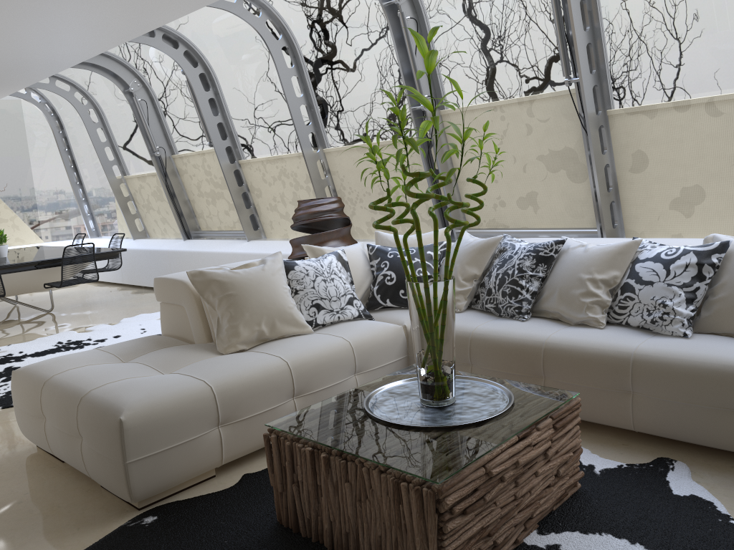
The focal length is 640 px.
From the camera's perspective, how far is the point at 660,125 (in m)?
4.46

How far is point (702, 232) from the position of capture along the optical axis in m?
4.60

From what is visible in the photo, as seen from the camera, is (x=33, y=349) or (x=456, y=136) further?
(x=33, y=349)

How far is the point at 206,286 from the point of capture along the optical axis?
366cm

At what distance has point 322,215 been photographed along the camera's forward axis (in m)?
5.78

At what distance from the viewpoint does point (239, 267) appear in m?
3.81

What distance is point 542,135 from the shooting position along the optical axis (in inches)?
199

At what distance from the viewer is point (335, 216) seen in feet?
19.1

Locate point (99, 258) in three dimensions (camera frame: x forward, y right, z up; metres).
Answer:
(7.74, -3.26, 0.20)

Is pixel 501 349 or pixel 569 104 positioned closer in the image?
pixel 501 349

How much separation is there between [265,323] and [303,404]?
541 millimetres

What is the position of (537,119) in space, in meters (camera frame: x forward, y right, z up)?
(5.03, 1.35, 1.23)

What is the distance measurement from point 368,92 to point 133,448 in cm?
436

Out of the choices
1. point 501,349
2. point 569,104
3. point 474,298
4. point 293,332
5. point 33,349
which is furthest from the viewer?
point 33,349

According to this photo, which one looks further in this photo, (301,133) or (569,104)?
(301,133)

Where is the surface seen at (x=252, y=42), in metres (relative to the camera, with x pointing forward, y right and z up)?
(6.77, -1.22, 2.48)

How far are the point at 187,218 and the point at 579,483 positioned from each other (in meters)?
7.40

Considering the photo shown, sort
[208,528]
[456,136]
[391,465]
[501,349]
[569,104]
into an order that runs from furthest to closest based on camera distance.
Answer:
[569,104], [501,349], [208,528], [456,136], [391,465]

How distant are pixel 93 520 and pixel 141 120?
22.5 feet

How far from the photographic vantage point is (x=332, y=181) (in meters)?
6.95

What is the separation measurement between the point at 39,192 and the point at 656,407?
35.5 ft

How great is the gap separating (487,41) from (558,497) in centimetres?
379

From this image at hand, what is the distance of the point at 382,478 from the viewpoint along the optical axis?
2102 mm
